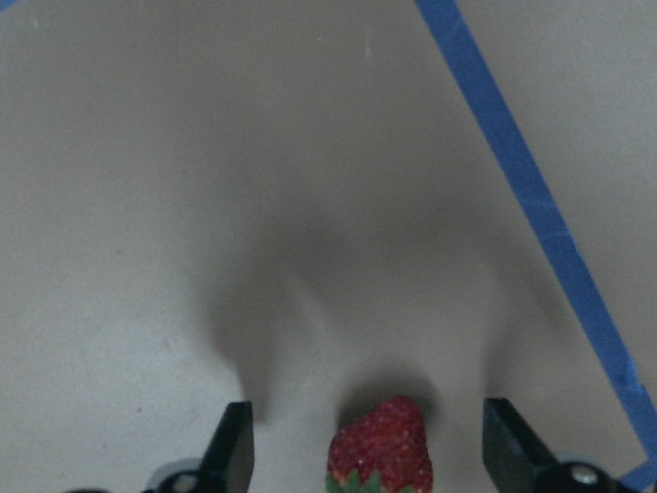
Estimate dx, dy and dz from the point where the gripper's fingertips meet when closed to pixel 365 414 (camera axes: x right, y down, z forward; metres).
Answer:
(0.000, -0.003, -0.003)

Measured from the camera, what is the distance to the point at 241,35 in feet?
0.43

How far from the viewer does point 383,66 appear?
0.445ft

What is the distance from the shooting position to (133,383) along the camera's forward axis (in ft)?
0.49

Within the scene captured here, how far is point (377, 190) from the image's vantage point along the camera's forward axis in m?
0.14

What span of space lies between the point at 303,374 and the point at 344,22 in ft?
0.35

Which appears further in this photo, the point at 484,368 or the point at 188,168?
the point at 484,368

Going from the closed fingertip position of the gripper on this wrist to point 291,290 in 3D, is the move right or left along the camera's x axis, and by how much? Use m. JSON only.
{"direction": "left", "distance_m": 0.024}

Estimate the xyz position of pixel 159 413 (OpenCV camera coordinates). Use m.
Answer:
(-0.054, 0.053, 0.152)

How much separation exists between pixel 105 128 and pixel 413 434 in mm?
126

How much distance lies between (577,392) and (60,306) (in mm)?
169

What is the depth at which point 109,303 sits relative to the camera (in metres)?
0.14

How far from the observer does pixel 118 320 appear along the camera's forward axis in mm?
144

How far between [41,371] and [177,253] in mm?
56

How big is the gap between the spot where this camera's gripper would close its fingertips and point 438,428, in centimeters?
2.5

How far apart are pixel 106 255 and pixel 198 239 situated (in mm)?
27

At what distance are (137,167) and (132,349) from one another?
0.06 m

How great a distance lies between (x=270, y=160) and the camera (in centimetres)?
13.9

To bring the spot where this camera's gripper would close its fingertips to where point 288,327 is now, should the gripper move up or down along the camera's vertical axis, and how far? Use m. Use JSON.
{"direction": "up", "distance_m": 0.033}

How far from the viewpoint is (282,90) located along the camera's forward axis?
0.443ft

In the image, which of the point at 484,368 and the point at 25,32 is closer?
the point at 25,32

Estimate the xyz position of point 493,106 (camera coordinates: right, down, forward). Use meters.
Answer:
(0.048, -0.042, 0.141)

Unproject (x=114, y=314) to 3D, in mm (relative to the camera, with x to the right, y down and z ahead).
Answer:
(-65, 20, 144)

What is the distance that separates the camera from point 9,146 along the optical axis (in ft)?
0.43
